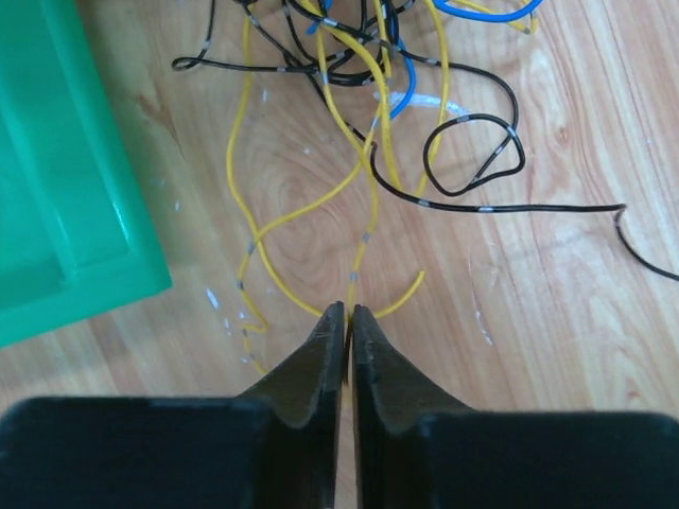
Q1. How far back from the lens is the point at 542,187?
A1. Around 5.7 inches.

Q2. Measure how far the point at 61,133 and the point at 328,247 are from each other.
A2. Around 3.6 inches.

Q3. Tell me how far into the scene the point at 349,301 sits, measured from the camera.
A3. Around 6.6 inches.

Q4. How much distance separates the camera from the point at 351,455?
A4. Around 3.6 inches.

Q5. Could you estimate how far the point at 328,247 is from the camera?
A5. Around 6.5 inches.

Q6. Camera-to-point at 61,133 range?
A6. Around 5.6 inches.

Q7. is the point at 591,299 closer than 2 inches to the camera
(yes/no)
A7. No.

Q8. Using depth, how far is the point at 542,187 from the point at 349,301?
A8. Around 3.0 inches.

